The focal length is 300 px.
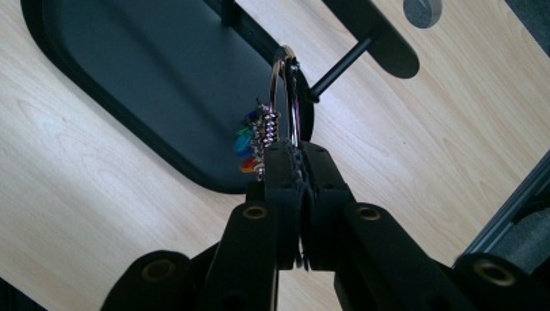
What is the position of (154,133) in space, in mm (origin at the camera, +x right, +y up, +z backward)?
(-122, 22, -296)

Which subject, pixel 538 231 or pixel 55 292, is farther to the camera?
pixel 538 231

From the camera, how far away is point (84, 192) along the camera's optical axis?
289 mm

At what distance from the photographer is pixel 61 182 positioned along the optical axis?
0.285m

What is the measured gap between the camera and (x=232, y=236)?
64 mm

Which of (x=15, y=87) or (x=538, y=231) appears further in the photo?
(x=538, y=231)

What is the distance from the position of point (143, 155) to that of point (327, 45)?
0.751ft

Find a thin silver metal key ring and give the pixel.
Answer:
(291, 95)

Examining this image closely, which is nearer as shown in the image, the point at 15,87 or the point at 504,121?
the point at 15,87

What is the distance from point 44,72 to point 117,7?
0.309 feet

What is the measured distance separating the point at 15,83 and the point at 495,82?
526mm

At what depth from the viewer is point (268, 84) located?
312mm

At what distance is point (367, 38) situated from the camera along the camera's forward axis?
0.435ft

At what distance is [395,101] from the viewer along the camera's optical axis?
34.4 cm

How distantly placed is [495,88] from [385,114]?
0.151 meters

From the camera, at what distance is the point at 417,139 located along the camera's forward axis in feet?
1.153

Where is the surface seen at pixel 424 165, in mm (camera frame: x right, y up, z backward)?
(178, -11, -355)

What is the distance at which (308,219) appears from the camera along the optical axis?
84 mm
